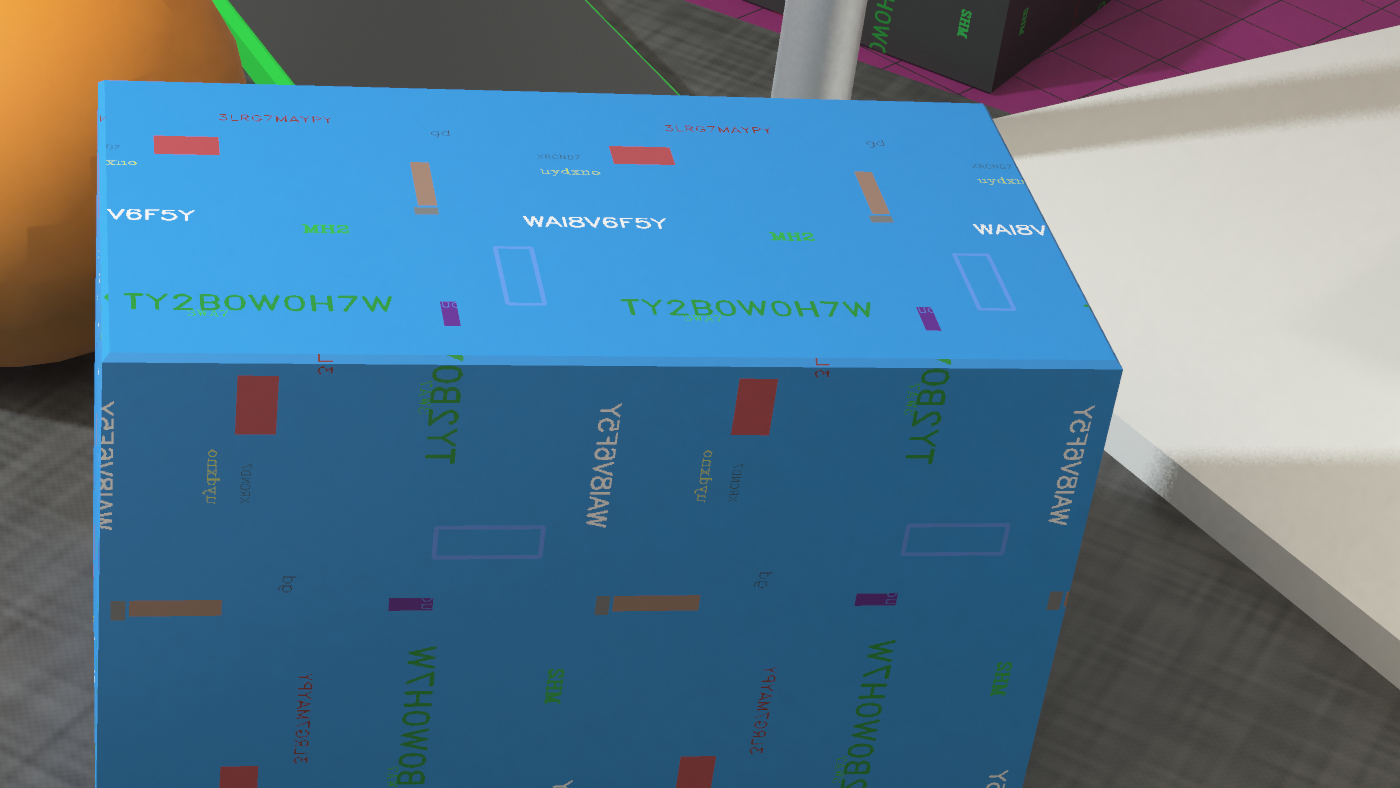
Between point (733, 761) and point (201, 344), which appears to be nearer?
point (201, 344)

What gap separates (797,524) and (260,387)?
6.8 centimetres

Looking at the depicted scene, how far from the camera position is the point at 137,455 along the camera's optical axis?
334 mm

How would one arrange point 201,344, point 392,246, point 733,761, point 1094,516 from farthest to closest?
point 1094,516 > point 733,761 > point 392,246 > point 201,344

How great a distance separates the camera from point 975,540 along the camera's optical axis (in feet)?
1.189

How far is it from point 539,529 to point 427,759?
37 millimetres

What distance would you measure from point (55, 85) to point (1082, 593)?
0.165 meters

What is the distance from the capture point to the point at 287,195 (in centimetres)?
36.0

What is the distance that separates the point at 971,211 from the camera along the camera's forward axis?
377 millimetres

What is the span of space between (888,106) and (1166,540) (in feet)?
0.301

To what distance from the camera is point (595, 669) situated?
1.193ft

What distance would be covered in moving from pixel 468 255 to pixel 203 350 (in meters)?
0.039

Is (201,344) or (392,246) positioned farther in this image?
(392,246)

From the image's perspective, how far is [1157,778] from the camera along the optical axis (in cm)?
40.2

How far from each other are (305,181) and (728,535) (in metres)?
0.068

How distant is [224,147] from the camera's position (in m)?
0.368

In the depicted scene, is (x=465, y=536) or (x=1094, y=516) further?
(x=1094, y=516)

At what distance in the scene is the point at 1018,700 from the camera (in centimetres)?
37.9

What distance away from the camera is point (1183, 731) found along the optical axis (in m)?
0.411

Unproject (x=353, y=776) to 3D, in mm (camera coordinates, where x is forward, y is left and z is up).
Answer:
(366, 43, -48)

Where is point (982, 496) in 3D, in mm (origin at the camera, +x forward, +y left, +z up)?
(359, -34, -12)

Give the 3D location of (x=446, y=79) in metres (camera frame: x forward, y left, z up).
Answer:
(0.528, 0.045, 0.056)

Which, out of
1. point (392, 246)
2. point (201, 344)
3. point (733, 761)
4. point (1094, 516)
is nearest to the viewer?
point (201, 344)
